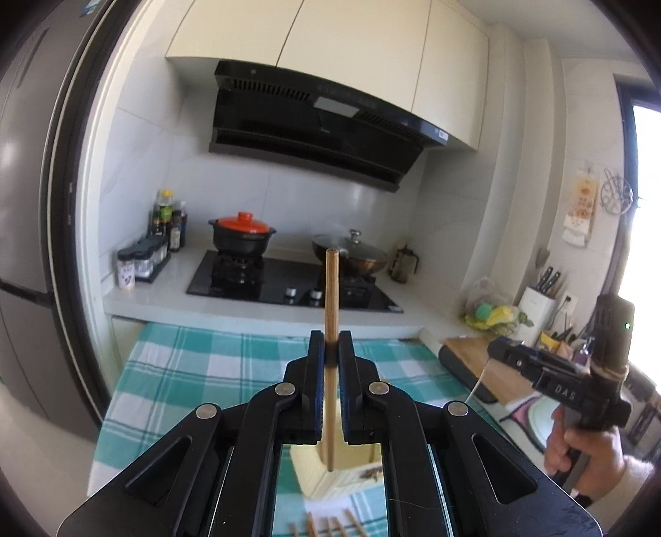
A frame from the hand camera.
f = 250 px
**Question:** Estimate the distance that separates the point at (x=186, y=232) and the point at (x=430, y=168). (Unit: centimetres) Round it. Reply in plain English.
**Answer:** Between the point at (x=186, y=232) and the point at (x=430, y=168), the distance is 127 cm.

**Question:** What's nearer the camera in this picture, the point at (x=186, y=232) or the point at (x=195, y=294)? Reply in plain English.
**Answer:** Looking at the point at (x=186, y=232) and the point at (x=195, y=294), what sits nearer the lens is the point at (x=195, y=294).

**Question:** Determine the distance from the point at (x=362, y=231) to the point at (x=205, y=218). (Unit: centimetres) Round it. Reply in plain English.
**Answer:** Going straight from the point at (x=362, y=231) to the point at (x=205, y=218) covers 77 cm.

